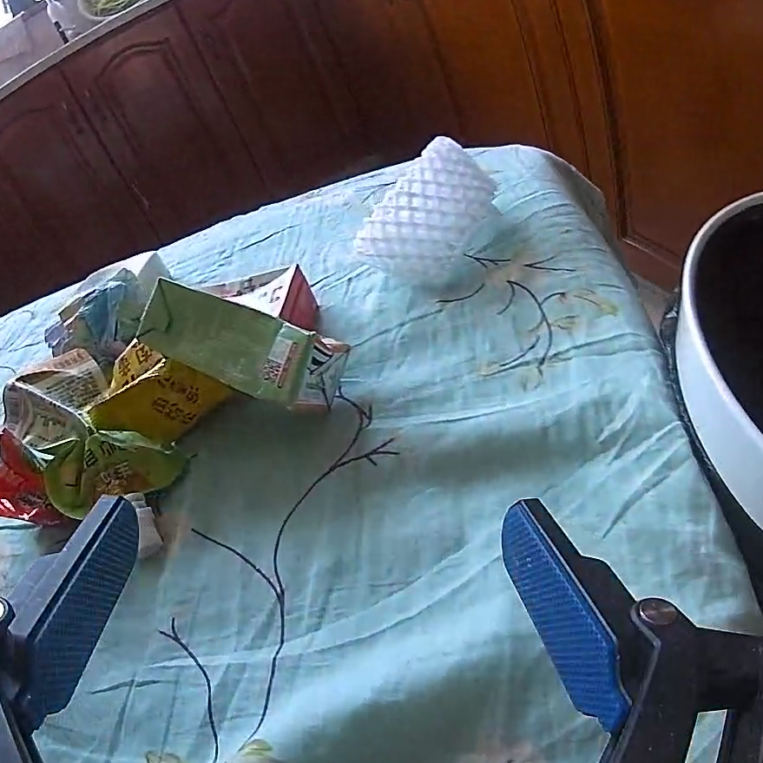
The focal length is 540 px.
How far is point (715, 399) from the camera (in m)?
0.135
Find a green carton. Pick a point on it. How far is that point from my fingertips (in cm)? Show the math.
Where the fingertips would meet: at (320, 504), depth ≈ 12.9 cm
Green carton: at (259, 354), depth ≈ 21.8 cm
Forward = object depth - fingertip depth = 21.8 - 12.9 = 8.9 cm
Right of the fingertips ≈ -2.4 cm
Down from the fingertips ≈ -3.8 cm
Total distance = sqrt(forward^2 + right^2 + down^2) = sqrt(8.9^2 + (-2.4)^2 + (-3.8)^2) = 10.0 cm
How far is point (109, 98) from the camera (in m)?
1.252
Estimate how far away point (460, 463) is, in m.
0.194
